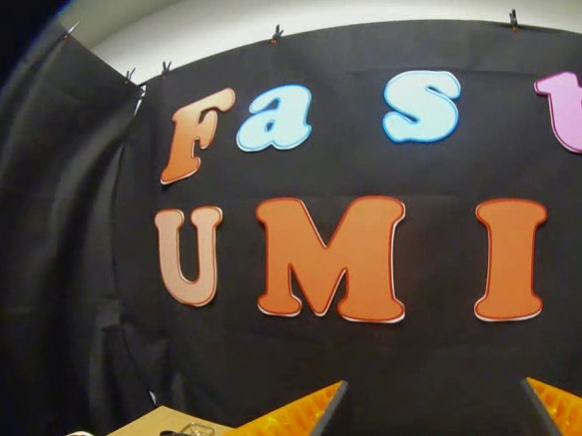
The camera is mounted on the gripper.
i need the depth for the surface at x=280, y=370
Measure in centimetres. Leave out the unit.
78.6
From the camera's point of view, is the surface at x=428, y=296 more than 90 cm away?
no
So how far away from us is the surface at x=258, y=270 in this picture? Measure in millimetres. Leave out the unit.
841
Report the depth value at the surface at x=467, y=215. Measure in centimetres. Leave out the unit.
63.3
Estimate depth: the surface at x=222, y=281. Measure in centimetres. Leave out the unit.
89.5
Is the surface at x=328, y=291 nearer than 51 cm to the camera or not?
no
